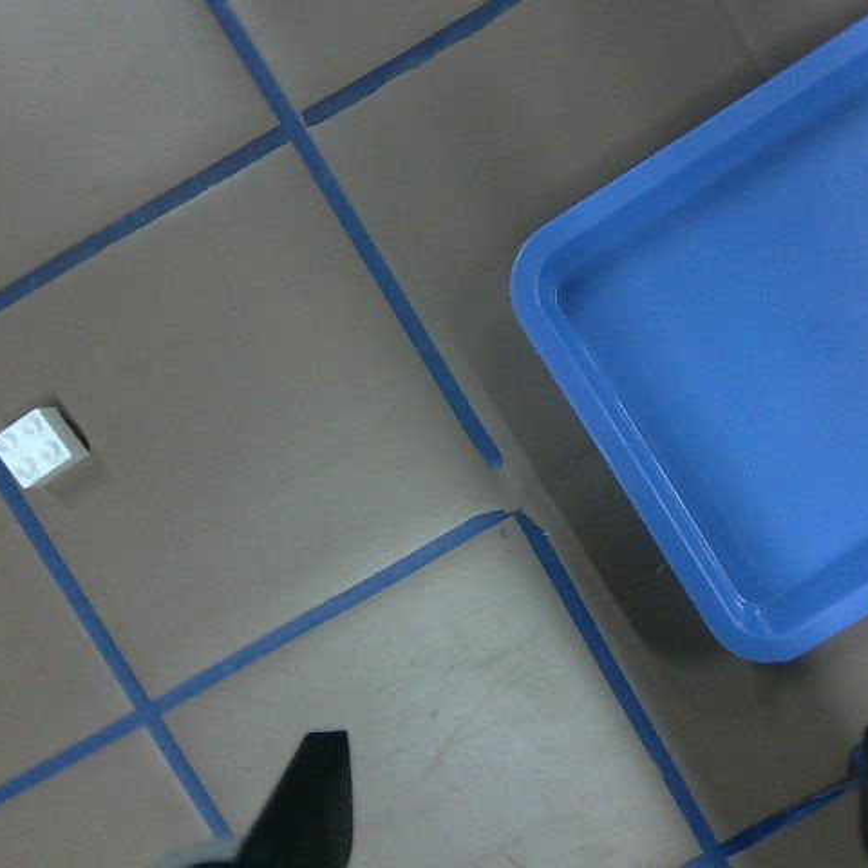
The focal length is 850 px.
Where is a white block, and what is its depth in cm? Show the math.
Pixel: (40, 443)
Edges: (9, 468), (68, 426)
Apparent span = √((68 − 9)² + (468 − 426)²) = 72 px
Real span ≈ 4.0 cm
Distance from the camera = focal length × real span / apparent span = 850 × 4.0 / 72 = 47.2 cm
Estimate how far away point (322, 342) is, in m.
0.459
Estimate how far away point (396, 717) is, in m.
0.469
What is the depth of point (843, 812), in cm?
47.6
